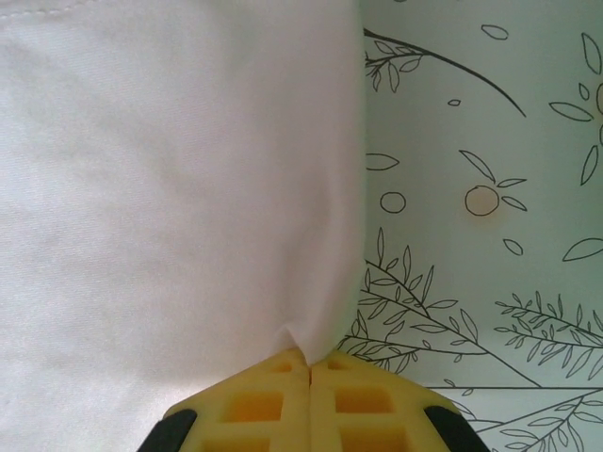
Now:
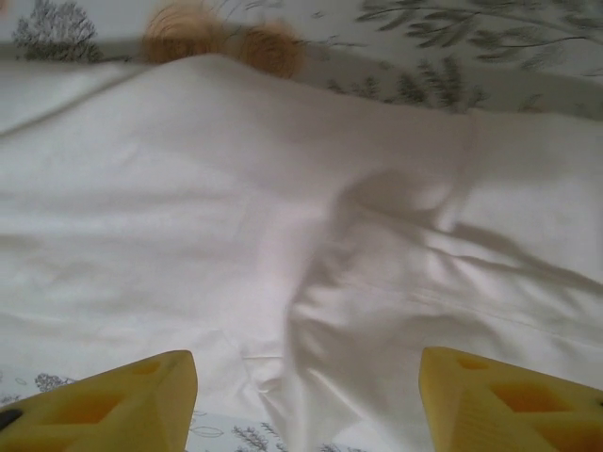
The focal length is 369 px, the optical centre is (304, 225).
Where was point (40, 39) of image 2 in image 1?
out of view
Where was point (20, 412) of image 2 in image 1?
on the gripper
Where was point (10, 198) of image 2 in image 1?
out of view
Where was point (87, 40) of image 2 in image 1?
out of view
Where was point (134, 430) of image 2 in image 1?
on the gripper
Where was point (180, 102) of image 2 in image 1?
out of view
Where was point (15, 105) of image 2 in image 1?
out of view
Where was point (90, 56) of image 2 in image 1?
out of view
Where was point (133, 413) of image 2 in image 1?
on the gripper
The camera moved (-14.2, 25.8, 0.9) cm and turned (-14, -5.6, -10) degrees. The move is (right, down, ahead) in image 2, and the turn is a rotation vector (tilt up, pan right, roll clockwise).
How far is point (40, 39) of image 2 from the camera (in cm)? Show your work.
In image 1: out of view, so can't triangulate
Depth ≈ 18.0 cm
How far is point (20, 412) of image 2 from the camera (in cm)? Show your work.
In image 1: it moves with the camera, so can't triangulate
Depth ≈ 6.3 cm
